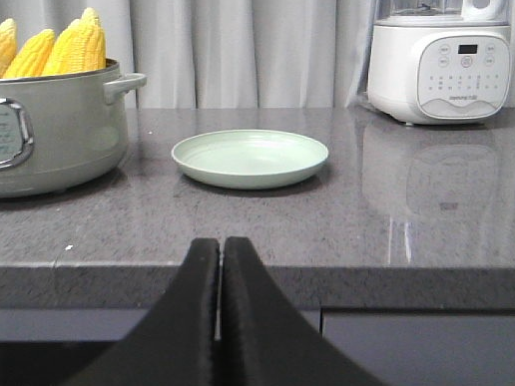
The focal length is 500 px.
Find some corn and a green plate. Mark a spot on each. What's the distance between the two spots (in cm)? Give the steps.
Corn: pixel (39, 49), depth ≈ 65.9 cm
Green plate: pixel (250, 157), depth ≈ 66.5 cm
Offset across the image ≈ 31.3 cm
Depth offset = 66.5 − 65.9 = 0.6 cm
Straight-line distance = √(offset across the image² + depth offset²) = √(31.3² + 0.6²) = 31.3 cm
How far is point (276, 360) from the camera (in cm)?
7.0
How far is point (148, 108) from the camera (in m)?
1.025
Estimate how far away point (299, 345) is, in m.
0.075
